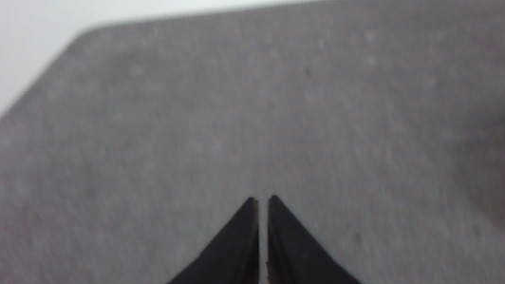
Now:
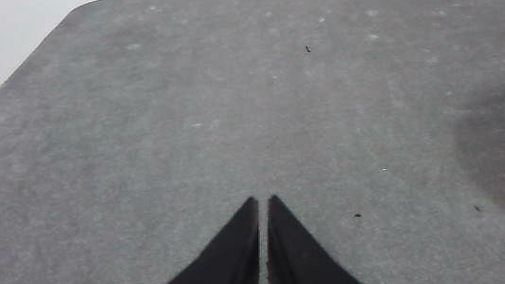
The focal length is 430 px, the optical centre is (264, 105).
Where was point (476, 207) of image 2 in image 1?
[474, 228]
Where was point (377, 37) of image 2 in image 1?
[376, 60]
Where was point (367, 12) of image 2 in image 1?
[367, 36]
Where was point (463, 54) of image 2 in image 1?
[460, 77]
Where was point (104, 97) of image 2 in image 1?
[108, 120]
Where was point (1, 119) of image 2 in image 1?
[6, 142]
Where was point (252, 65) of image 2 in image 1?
[254, 88]
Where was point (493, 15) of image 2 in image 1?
[489, 39]
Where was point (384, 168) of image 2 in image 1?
[384, 190]
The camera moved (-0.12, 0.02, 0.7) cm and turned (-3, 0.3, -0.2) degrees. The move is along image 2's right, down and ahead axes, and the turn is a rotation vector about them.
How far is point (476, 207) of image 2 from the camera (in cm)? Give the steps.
In image 1: (474, 228)
Lens distortion: small
With the camera's turn undone = (474, 228) rotated by (3, -0.3, 0.2) degrees = (468, 204)
Parallax in x = 468 − 476 = -8 px, too small to triangulate
Depth ≈ 26.7 cm
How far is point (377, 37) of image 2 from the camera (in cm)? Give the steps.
In image 1: (376, 60)
Lens distortion: small
With the camera's turn undone = (376, 60) rotated by (3, -0.3, 0.2) degrees = (375, 38)
Parallax in x = 375 − 377 = -2 px, too small to triangulate
Depth ≈ 48.3 cm
